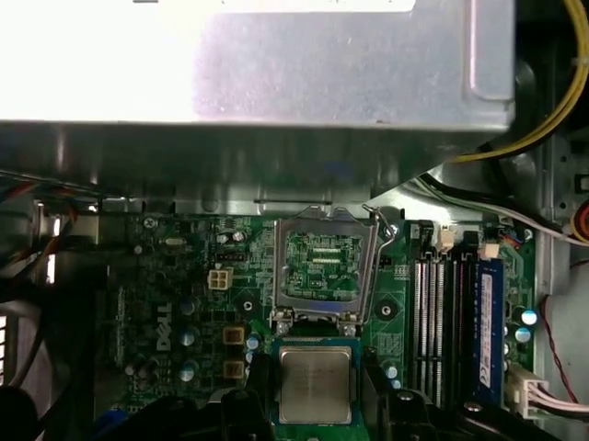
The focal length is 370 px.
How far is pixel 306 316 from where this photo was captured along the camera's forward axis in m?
0.195

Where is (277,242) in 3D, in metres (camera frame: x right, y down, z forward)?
(-0.009, 0.008, 0.179)

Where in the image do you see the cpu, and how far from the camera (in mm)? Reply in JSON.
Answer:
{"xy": [317, 381], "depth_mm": 151}

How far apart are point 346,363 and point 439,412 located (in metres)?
0.049

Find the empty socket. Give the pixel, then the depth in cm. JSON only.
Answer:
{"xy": [322, 265], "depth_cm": 19.9}

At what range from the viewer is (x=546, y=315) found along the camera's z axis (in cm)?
20.4

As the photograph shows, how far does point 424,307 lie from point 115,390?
0.171 m

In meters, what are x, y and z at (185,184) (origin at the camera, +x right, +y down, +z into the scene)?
(-0.043, -0.016, 0.143)

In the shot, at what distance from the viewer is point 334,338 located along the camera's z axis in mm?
155

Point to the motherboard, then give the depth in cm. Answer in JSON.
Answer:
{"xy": [174, 303], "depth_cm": 20.1}

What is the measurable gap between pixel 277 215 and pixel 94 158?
0.119 meters

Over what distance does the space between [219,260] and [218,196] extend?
0.037 meters

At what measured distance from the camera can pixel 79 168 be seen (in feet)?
0.366

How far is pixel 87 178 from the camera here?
137 millimetres

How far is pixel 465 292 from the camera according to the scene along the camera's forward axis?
19.0 cm

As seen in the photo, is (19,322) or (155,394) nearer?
(19,322)

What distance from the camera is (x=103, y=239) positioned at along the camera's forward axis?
0.181 m

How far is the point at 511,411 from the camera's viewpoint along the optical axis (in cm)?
17.8

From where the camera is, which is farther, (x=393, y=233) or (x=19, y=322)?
(x=393, y=233)

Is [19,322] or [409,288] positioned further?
[409,288]
